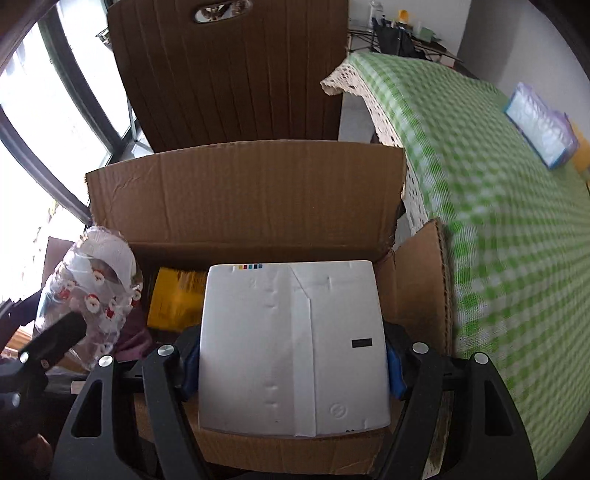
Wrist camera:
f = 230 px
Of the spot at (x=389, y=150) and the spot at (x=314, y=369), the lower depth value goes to the spot at (x=314, y=369).
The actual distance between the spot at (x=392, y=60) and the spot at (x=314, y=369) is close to 11 inches.
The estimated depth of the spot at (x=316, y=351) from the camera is 3 inches.
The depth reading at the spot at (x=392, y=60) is 7 inches.
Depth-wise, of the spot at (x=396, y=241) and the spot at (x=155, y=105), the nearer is the spot at (x=396, y=241).
